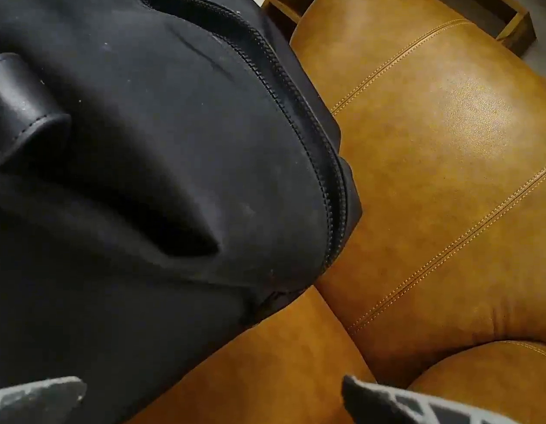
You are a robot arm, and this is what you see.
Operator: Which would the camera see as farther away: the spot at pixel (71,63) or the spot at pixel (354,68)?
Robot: the spot at pixel (354,68)
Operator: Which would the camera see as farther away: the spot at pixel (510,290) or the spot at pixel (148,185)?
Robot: the spot at pixel (510,290)
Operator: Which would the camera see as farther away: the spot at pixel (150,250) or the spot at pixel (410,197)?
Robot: the spot at pixel (410,197)
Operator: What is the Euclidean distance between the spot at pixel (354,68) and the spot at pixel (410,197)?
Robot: 244 mm
